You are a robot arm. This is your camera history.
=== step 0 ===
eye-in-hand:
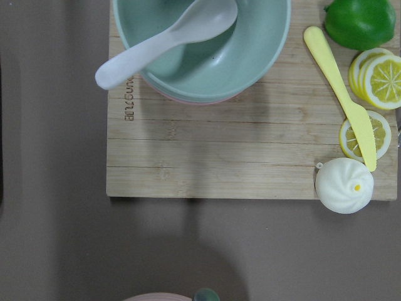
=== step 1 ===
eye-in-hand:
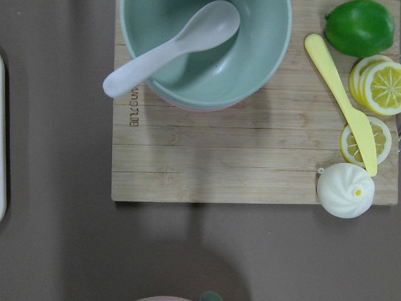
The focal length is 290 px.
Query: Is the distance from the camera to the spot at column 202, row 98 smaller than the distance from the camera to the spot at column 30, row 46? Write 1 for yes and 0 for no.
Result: 1
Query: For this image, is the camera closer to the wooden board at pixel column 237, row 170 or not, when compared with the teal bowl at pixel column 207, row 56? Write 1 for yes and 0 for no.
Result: 0
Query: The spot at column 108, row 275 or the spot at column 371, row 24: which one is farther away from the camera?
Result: spot at column 108, row 275
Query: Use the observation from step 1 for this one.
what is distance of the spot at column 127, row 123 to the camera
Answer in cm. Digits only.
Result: 32.7
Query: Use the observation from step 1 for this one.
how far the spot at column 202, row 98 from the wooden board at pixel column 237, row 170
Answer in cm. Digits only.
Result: 11.2
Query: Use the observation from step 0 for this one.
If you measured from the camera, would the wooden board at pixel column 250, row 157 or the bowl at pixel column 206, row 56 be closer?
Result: bowl
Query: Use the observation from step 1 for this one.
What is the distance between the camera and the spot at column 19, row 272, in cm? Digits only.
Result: 33.8
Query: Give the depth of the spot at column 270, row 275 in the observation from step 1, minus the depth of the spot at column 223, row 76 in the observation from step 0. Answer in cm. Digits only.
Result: 8.5
